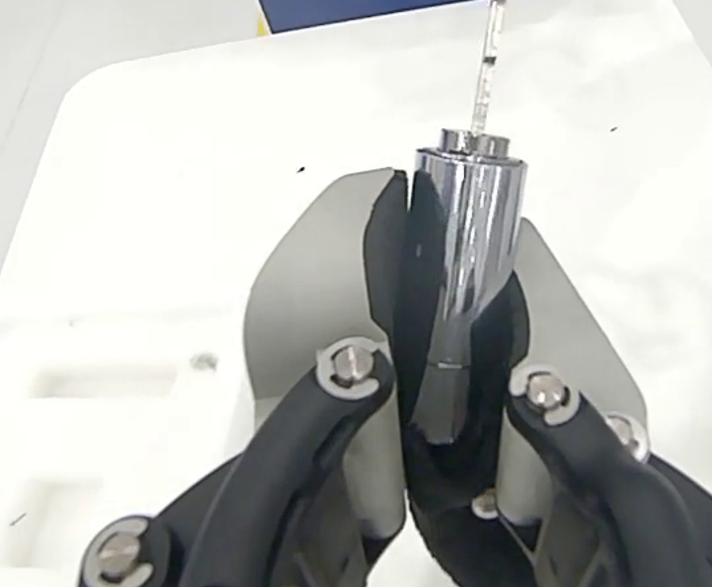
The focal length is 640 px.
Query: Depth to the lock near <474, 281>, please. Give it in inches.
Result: 3.9 inches.
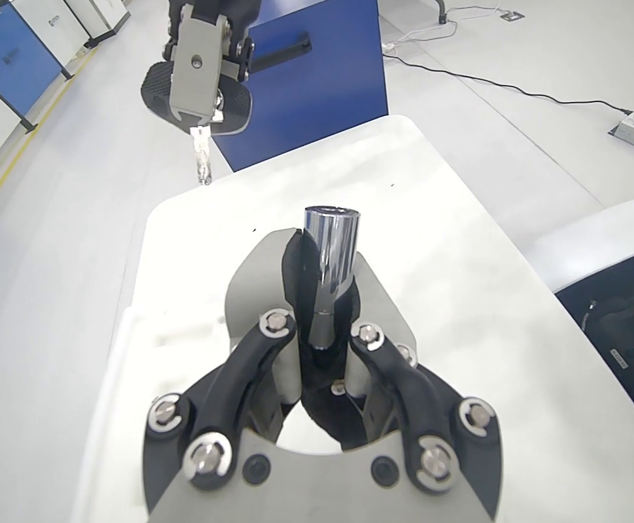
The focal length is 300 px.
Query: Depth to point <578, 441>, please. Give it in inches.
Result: 10.4 inches.
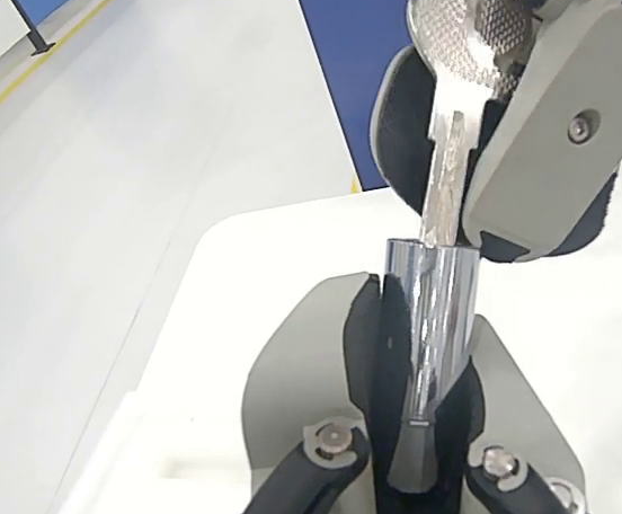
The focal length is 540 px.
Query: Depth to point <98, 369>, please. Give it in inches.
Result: 60.8 inches.
